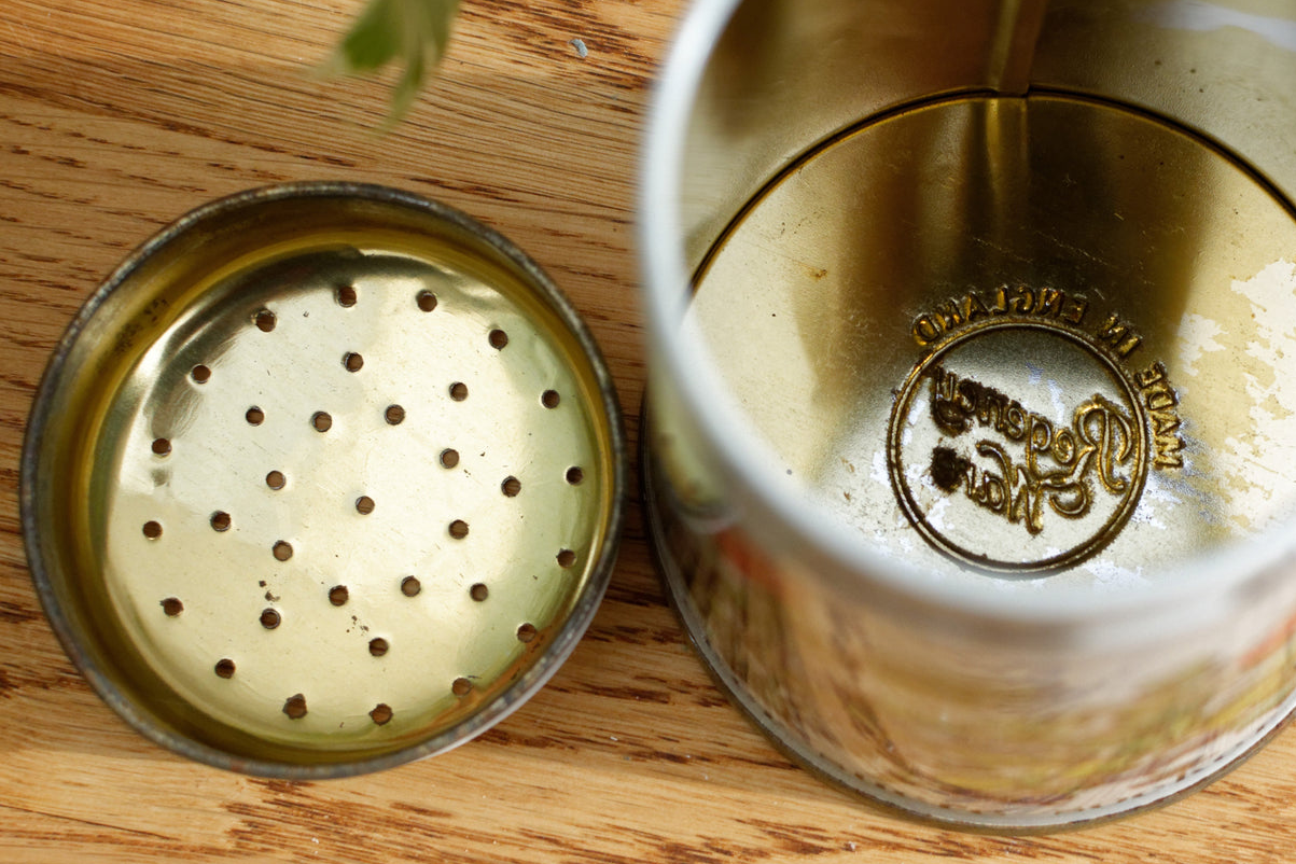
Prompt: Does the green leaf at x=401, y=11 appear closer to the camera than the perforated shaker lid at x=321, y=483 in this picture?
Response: Yes

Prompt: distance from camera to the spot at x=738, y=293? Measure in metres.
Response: 0.258

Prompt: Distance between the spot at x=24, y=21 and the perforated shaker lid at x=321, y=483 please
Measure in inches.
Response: 2.4

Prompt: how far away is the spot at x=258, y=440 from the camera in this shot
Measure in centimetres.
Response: 25.4

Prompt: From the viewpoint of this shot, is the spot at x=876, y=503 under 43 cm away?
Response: Yes

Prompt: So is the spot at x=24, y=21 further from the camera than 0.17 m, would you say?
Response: Yes

